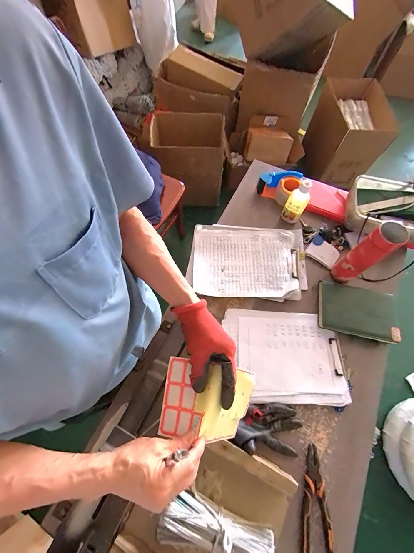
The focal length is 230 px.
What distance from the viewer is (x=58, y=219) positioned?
0.700 ft

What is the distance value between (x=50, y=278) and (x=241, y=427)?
50.2 centimetres

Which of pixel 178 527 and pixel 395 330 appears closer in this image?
pixel 178 527

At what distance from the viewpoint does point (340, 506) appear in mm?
494

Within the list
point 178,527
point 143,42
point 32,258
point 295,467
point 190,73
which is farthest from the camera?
point 143,42

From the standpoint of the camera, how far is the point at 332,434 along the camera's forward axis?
54.8cm

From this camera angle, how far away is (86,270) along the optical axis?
24.9 centimetres

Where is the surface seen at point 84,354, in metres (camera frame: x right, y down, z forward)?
(-0.150, 0.096, 0.288)

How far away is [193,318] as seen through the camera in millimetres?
378

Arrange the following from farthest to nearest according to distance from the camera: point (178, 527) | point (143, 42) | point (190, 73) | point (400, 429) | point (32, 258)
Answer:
point (143, 42) → point (190, 73) → point (400, 429) → point (178, 527) → point (32, 258)

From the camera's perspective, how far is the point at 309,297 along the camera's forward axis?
0.68 m

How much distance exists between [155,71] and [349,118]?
4.538 feet

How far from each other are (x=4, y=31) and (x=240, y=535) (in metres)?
0.73

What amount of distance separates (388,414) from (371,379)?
0.70m

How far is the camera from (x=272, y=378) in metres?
0.59

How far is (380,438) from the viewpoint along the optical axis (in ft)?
3.31

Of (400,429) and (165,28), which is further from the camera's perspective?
(165,28)

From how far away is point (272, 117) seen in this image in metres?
1.44

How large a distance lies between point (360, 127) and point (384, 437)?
1.55 metres

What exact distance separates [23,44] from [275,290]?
0.62 metres

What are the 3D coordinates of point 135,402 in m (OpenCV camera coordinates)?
(-0.166, 0.292, 0.545)

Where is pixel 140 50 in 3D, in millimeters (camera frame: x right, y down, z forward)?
(-529, -1785, 1859)

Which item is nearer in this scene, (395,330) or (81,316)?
(81,316)
